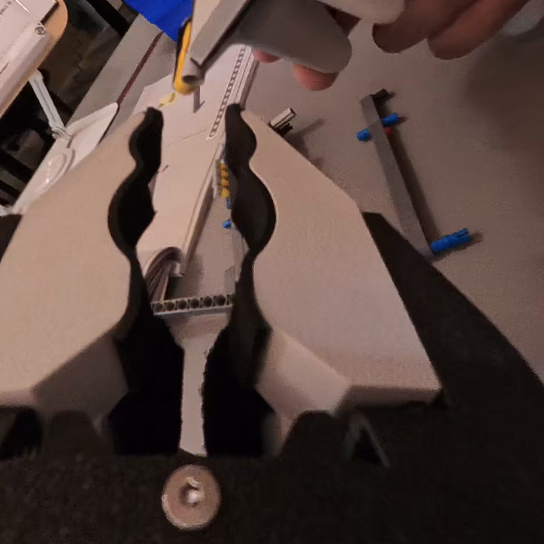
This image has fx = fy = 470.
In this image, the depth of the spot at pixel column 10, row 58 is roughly 44.5 cm.
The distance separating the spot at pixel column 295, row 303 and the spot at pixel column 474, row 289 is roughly 13.8 cm.
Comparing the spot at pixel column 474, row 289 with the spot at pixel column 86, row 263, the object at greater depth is the spot at pixel column 474, row 289.
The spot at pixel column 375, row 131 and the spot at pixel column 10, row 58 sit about 42.0 cm from each other.
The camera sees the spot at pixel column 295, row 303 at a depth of 8.1 cm.
